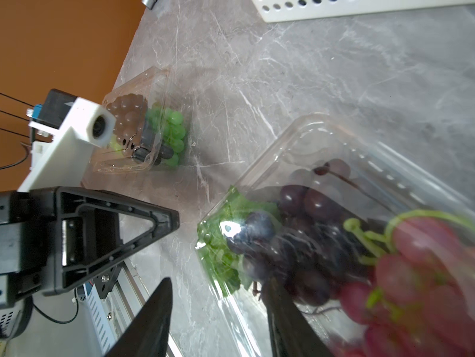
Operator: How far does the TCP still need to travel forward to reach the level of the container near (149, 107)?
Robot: Approximately 19.5 centimeters
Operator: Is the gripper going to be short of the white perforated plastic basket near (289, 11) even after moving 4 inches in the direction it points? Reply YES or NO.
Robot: YES
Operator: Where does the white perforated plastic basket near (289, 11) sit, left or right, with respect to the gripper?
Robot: Right
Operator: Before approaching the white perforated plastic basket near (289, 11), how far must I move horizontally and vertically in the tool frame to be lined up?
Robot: Right by 7.5 centimeters and up by 13.8 centimeters
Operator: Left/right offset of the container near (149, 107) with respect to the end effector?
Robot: Left by 8.9 centimeters
